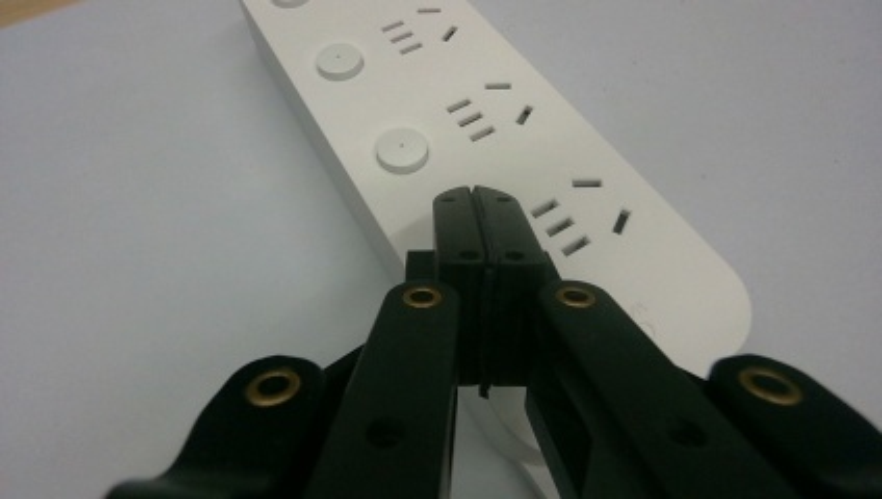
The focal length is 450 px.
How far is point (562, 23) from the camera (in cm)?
20.0
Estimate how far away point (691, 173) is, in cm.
16.0
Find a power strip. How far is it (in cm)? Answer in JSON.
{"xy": [433, 115], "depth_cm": 13.7}
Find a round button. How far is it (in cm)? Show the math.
Position in the image: (402, 144)
Opposite edges: (377, 151), (427, 151)
Span in the image = 427 - 377 = 50 px
Real span ≈ 1.4 cm
Depth = focal length · real span / span in the image = 450 · 1.4 / 50 = 12.6 cm
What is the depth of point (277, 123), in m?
0.178
